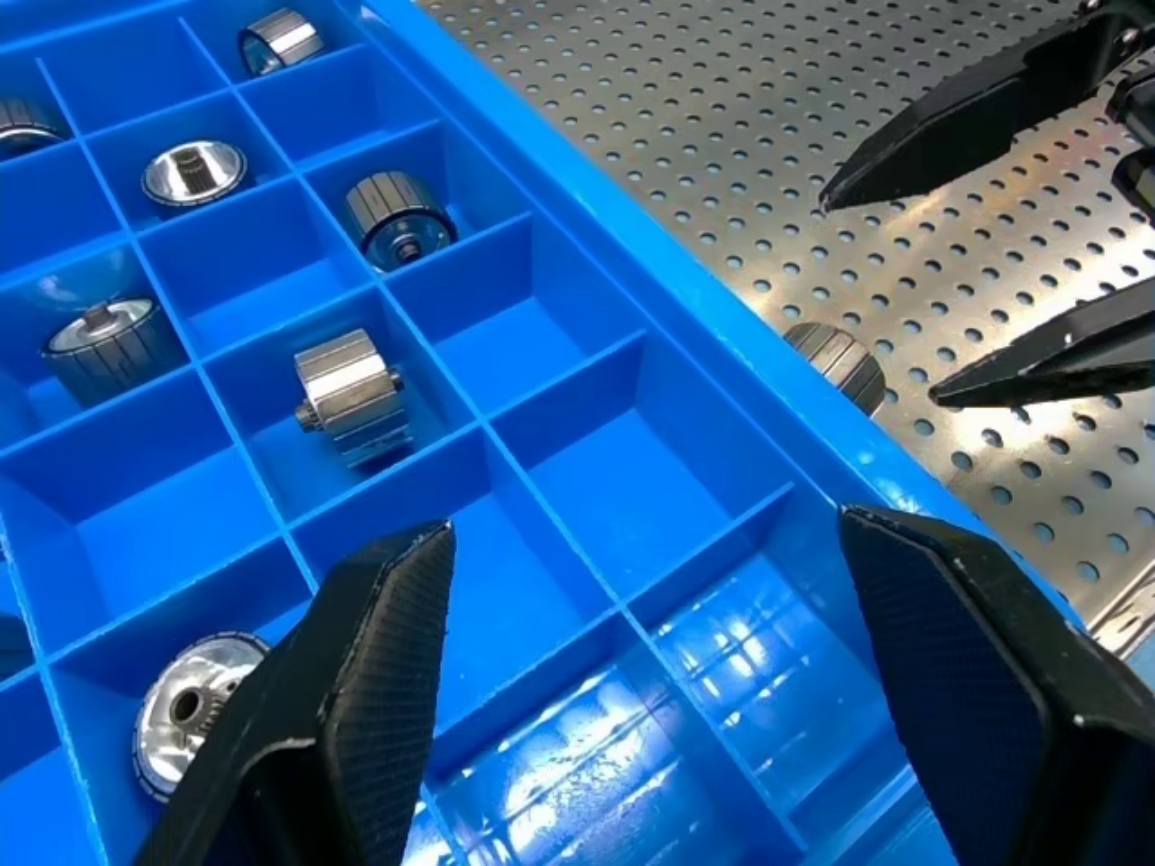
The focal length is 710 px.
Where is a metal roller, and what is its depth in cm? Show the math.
Position in the image: (121, 343)
Endpoints: (57, 375), (168, 320)
Apparent size = √((168 - 57)² + (375 - 320)²) = 124 px
True size ≈ 3.3 cm
Depth = focal length × true size / apparent size = 710 × 3.3 / 124 = 18.9 cm
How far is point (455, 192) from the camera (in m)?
0.259
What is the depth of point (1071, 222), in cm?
29.8
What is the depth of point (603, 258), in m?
0.192
